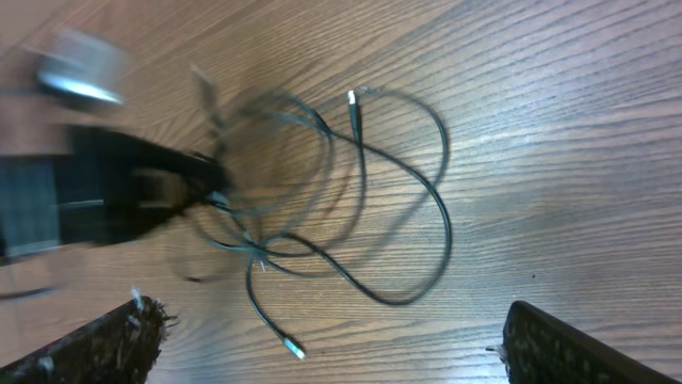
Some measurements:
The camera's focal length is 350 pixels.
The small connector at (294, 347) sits 14.0 inches from the gripper's fingertips.
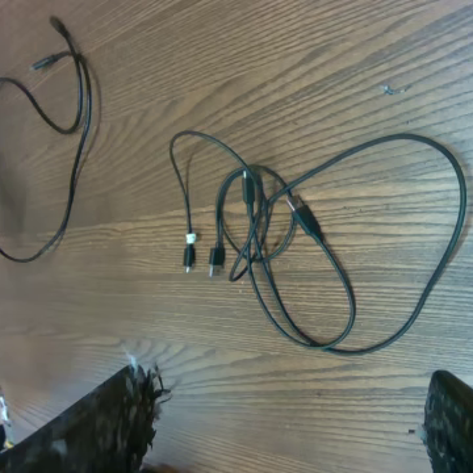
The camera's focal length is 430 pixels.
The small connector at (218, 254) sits 14.7 inches from the gripper's fingertips.
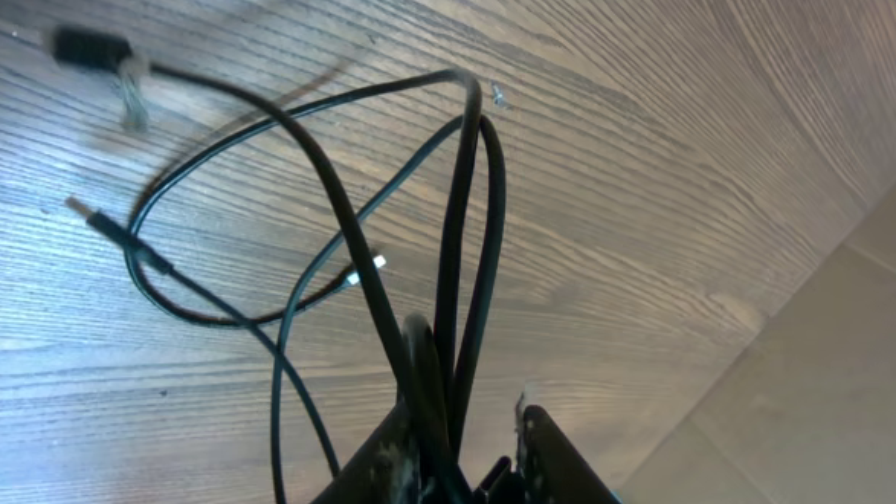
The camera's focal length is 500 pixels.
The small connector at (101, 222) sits 9.9 inches from the gripper's fingertips.
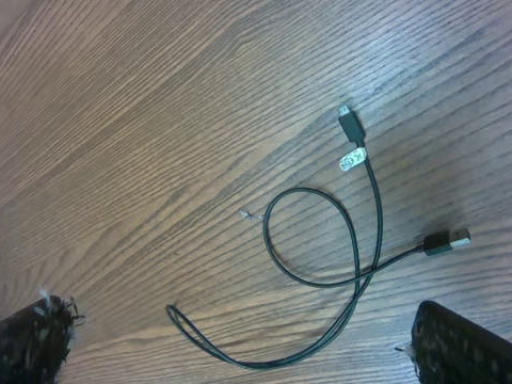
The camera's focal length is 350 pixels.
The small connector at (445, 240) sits 8.2 inches from the gripper's fingertips.
